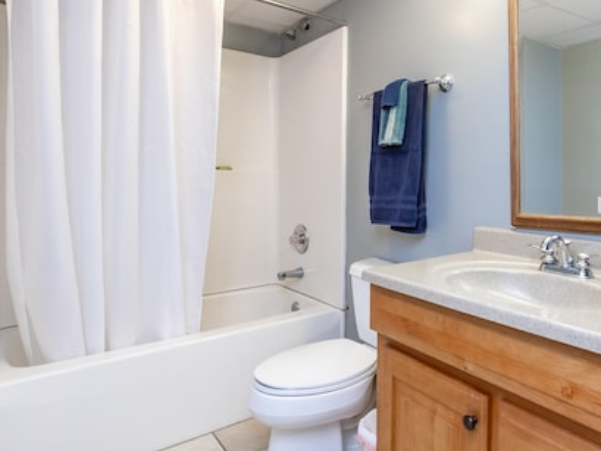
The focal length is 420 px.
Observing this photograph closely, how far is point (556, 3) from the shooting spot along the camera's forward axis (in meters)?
1.19

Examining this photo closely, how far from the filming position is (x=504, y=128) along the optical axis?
1388 millimetres

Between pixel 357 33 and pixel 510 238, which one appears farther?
pixel 357 33

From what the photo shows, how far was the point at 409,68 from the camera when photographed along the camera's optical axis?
5.83 feet

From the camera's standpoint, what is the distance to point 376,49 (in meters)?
1.95

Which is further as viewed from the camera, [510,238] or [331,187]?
[331,187]

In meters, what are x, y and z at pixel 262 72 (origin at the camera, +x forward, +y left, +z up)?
(2.78, 0.24, 1.02)

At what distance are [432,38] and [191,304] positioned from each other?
1.58 m

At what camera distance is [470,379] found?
1.00m

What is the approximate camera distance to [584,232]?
3.86 ft

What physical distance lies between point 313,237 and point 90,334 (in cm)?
116

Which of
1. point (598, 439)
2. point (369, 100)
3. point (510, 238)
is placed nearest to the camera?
point (598, 439)

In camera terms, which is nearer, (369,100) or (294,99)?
(369,100)

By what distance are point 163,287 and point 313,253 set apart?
873mm

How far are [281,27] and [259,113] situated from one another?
1.90 ft

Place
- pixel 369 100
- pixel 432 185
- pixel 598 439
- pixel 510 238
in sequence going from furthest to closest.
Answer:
pixel 369 100 → pixel 432 185 → pixel 510 238 → pixel 598 439

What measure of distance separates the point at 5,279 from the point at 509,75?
2438 millimetres

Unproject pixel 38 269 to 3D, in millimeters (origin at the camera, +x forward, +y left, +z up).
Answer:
(1744, 948, -152)

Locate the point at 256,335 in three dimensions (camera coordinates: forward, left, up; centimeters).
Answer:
(203, 19, -50)

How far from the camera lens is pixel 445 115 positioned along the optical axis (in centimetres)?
161

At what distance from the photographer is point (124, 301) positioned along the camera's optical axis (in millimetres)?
1905

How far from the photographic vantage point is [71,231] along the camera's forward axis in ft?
5.82

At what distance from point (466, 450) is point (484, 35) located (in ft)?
4.39
